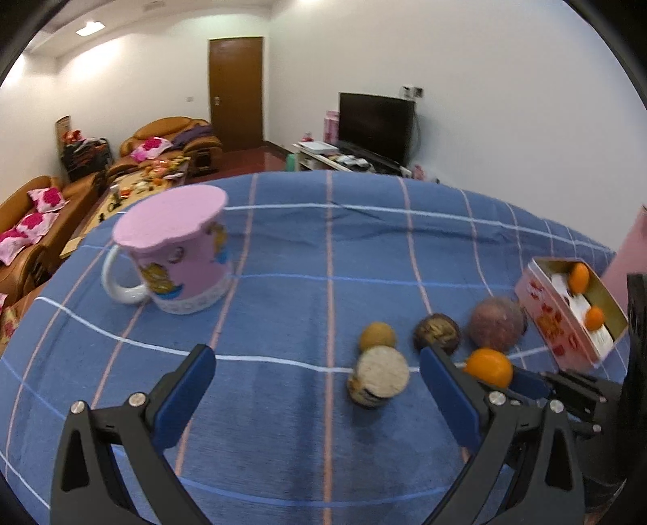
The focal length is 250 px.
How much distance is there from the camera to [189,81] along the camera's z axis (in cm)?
251.8

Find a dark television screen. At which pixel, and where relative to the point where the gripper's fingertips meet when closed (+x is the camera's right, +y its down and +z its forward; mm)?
(375, 124), offset (409, -1077, 1308)

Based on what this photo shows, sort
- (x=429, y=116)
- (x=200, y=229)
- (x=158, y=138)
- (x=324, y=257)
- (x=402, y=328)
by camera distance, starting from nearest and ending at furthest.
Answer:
(x=200, y=229) → (x=402, y=328) → (x=324, y=257) → (x=429, y=116) → (x=158, y=138)

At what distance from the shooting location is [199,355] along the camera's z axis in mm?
91

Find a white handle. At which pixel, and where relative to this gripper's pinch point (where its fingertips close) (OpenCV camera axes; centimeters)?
(126, 295), offset (-17.4, -1.8, 4.7)

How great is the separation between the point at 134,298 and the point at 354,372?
0.653 ft

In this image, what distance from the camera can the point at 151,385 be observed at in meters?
0.136

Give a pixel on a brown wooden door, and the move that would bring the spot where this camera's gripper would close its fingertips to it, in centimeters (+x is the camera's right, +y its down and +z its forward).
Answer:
[235, 93], offset (-128.8, -296.8, 289.3)

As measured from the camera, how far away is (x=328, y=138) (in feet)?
6.651

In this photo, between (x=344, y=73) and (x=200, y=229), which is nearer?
(x=200, y=229)

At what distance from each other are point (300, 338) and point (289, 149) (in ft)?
11.452

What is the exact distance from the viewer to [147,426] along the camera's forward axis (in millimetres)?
52

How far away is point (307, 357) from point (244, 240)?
0.508ft

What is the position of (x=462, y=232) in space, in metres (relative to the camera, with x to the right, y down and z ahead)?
(0.176, -0.052, 0.259)

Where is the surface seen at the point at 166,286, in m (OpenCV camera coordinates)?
(-0.116, 0.008, 0.167)

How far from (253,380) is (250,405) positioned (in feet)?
0.061

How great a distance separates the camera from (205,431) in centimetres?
11.8

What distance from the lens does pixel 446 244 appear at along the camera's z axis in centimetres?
25.9

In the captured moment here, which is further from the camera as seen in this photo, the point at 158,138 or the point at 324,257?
the point at 158,138

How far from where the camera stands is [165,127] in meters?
2.533
